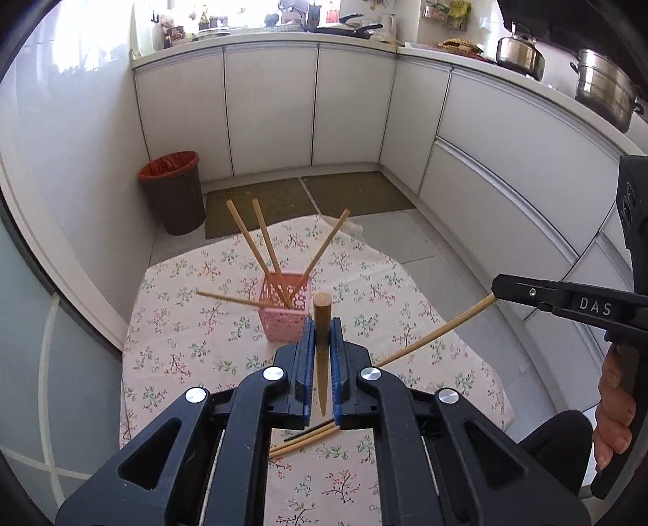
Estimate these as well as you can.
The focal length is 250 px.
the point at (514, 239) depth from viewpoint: 64.5 centimetres
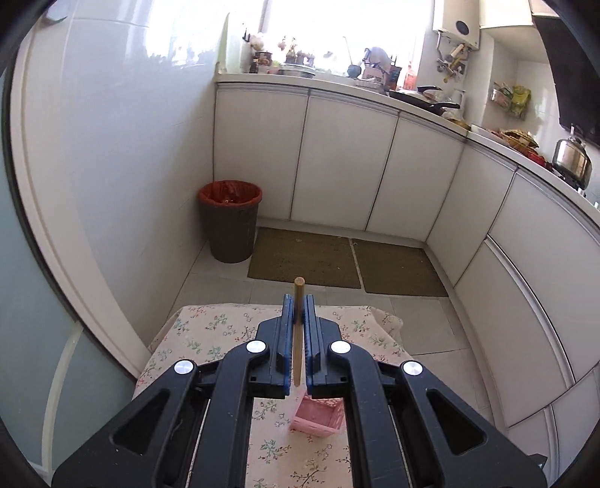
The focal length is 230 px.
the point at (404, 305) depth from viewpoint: 93.8 centimetres
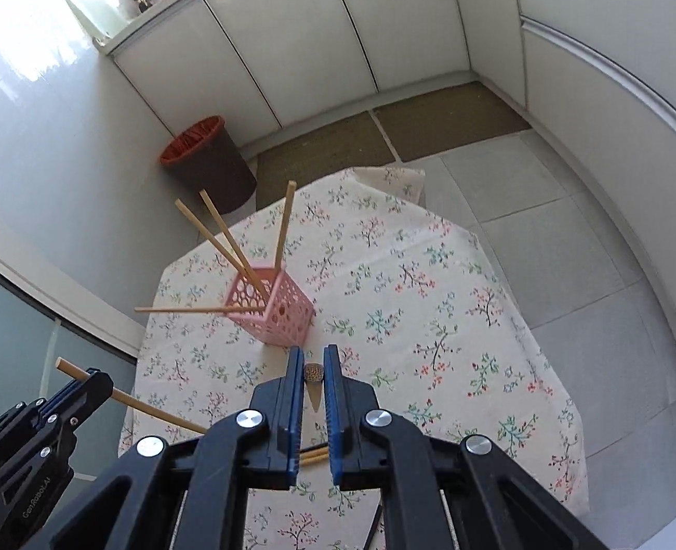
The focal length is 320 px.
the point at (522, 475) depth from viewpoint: 5.5 centimetres
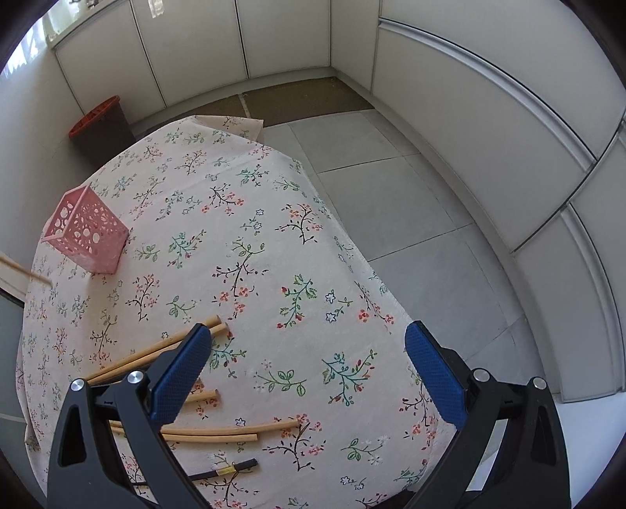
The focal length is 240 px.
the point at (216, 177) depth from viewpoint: 30.1 centimetres
